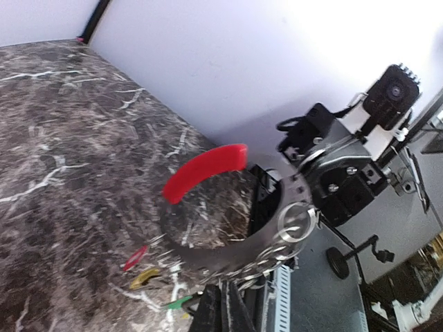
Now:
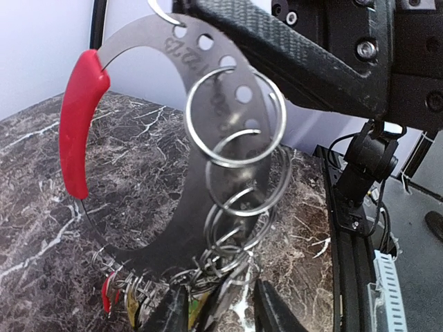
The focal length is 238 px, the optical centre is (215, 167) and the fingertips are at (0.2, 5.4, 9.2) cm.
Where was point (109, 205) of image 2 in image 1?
[88, 165]
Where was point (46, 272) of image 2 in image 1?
[32, 208]
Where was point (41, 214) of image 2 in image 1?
[30, 157]
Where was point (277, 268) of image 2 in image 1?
[203, 249]
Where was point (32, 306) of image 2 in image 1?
[19, 235]
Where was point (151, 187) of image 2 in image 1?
[123, 160]
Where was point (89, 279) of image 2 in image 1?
[69, 222]
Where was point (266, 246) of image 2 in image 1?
[198, 230]
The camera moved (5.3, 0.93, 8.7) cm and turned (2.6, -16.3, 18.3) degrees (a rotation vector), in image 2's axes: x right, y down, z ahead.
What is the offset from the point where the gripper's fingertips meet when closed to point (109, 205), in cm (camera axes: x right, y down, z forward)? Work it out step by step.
Same point in image 1: (88, 165)
Lens distortion: too large to triangulate
Depth ≈ 28.8 cm
Right of the camera ≈ -13.9 cm
Down from the camera ≈ 5.0 cm
Offset = (right, down, depth) − fingertips = (-13.9, 5.0, 28.8) − (0.2, 5.4, 9.2) = (-14.1, -0.4, 19.6) cm
Between the fingers? no
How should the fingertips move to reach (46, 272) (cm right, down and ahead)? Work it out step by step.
Same point in image 1: (32, 208)
Lens distortion: too large to triangulate
Depth ≈ 18.7 cm
Right of the camera ≈ -17.7 cm
Down from the camera ≈ 10.9 cm
Offset = (right, down, depth) − fingertips = (-17.7, 10.9, 18.7) − (0.2, 5.4, 9.2) = (-17.9, 5.5, 9.5) cm
Between the fingers? no
